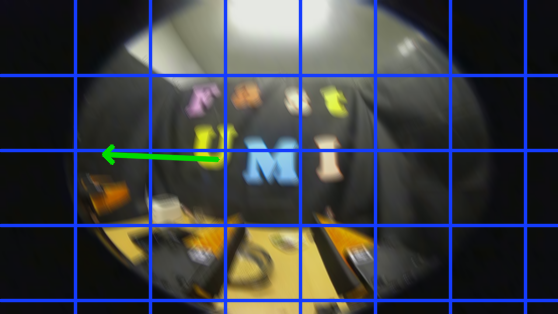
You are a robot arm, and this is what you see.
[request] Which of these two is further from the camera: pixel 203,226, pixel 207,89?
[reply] pixel 207,89
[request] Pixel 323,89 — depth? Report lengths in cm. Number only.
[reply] 106.5
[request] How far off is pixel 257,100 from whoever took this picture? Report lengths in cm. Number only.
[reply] 104.2
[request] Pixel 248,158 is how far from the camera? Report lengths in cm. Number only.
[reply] 94.2
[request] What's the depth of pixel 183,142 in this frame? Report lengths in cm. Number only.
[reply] 95.1
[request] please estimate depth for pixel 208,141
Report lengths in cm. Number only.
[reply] 95.7
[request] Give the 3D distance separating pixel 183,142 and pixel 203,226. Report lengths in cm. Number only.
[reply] 75.6
